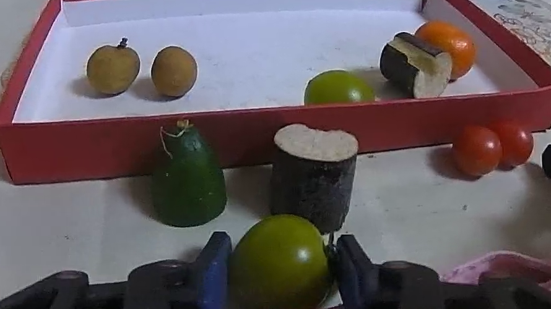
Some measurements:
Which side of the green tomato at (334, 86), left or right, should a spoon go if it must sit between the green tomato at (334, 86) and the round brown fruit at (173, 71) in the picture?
Left
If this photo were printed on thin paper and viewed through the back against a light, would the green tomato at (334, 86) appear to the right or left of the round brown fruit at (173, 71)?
Left
